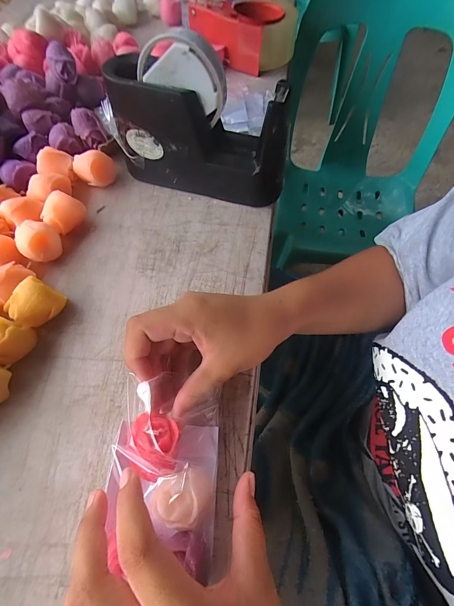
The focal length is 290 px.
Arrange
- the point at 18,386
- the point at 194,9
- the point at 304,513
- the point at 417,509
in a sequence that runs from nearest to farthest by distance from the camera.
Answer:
the point at 417,509, the point at 18,386, the point at 304,513, the point at 194,9

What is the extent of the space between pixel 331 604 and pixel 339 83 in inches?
99.02

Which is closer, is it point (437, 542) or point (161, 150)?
point (437, 542)

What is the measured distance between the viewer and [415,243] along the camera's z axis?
272 millimetres

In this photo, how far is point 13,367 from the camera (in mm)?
251

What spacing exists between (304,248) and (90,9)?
1.886 feet

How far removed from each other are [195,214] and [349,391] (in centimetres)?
28.7

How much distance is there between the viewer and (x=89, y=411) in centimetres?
23.4

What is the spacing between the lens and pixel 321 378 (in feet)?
1.203

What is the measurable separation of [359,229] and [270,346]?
0.699 metres

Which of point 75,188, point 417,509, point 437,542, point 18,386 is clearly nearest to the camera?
point 437,542

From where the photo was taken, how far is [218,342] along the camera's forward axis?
0.201 m

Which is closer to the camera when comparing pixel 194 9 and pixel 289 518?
pixel 289 518

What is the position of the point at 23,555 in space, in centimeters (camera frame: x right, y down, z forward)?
(-13.8, 17.1, 19.0)

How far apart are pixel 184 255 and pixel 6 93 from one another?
0.289 metres

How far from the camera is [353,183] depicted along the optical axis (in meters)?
0.884

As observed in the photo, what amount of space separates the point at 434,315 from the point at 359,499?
0.725 ft

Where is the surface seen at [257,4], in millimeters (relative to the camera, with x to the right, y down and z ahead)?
(49, -470, 496)

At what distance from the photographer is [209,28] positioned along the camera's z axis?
1.528 feet

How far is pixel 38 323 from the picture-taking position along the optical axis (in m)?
0.258

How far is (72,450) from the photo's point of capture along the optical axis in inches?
8.68

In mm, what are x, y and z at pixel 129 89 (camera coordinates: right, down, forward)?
(-87, -190, 277)

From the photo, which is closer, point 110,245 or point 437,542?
point 437,542
